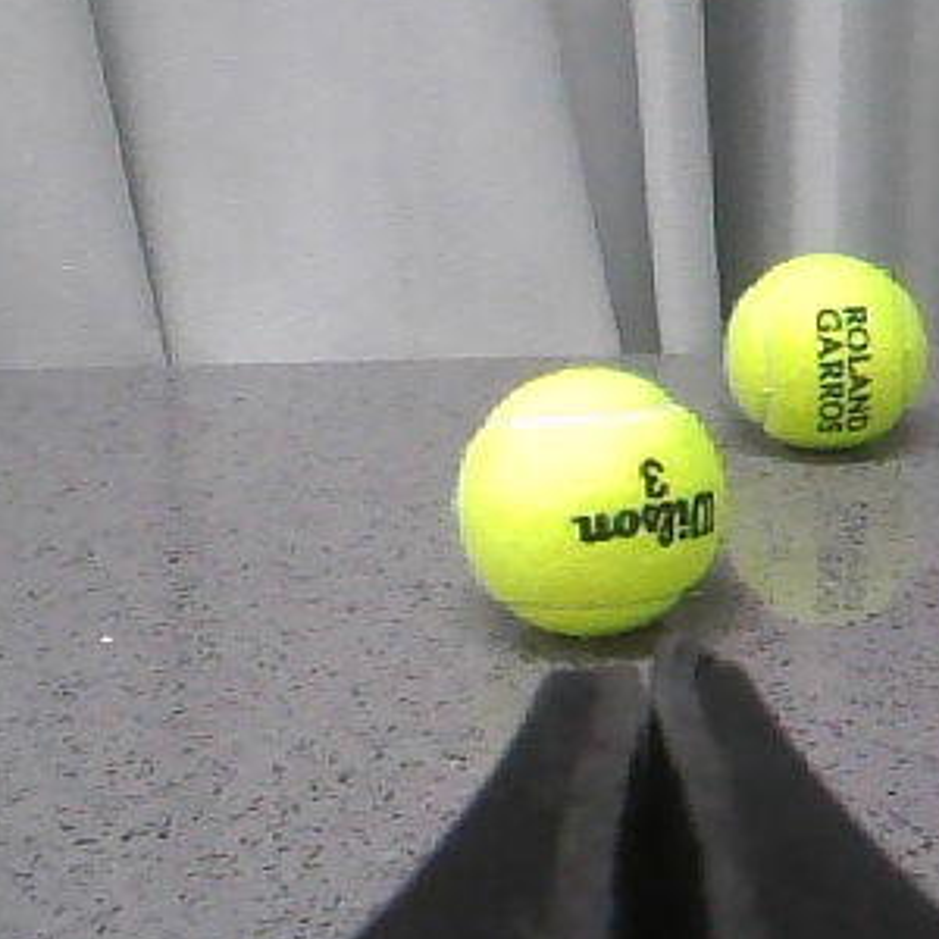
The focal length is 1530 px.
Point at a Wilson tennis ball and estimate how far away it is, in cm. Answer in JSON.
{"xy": [593, 492], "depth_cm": 36.3}
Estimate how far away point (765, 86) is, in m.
0.644
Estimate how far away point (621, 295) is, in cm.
67.6
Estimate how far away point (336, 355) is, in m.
0.674
